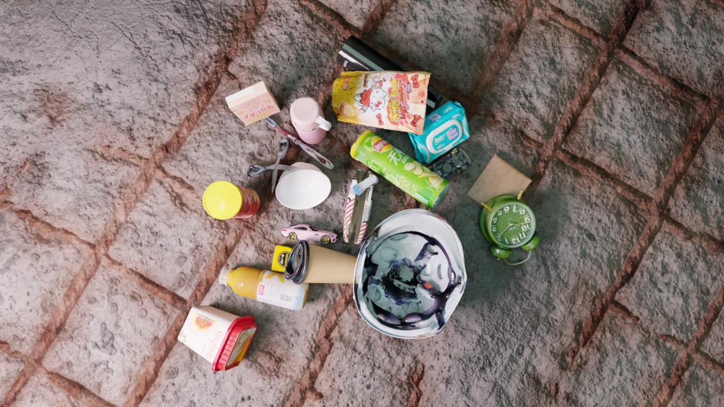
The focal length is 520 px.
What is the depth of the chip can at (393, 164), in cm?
110.4
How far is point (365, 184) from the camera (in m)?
1.080
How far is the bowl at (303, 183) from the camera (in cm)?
112.2
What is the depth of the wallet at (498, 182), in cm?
115.6
